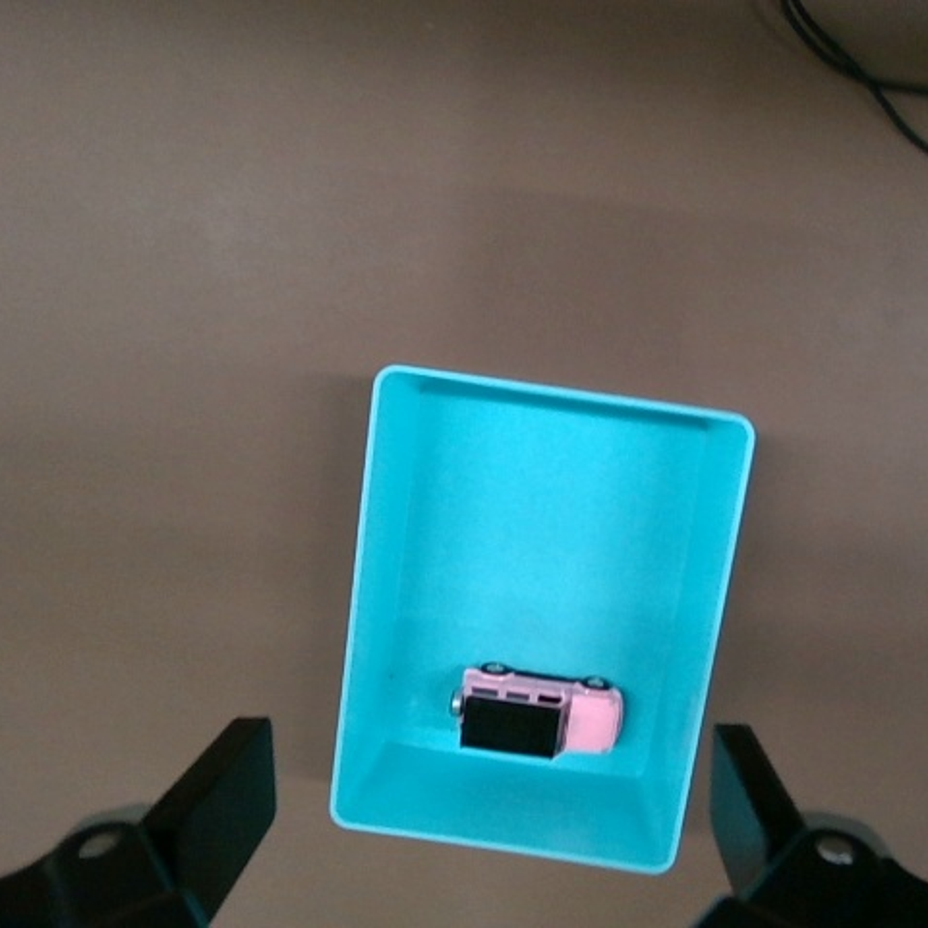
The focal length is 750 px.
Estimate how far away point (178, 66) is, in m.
0.530
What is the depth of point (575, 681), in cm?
57.4
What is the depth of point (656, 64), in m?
0.519
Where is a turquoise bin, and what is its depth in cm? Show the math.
Pixel: (550, 526)
Opposite edges: (498, 850), (567, 389)
Apparent size = √((567 − 498)² + (850 − 389)²) = 466 px
True size ≈ 31.7 cm
Depth = focal length × true size ÷ apparent size = 750 × 31.7 ÷ 466 = 51.0 cm
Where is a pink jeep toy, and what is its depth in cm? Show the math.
Pixel: (511, 710)
Opposite edges: (531, 755), (541, 676)
Apparent size = √((541 − 531)² + (755 − 676)²) = 80 px
True size ≈ 5.6 cm
Depth = focal length × true size ÷ apparent size = 750 × 5.6 ÷ 80 = 52.5 cm
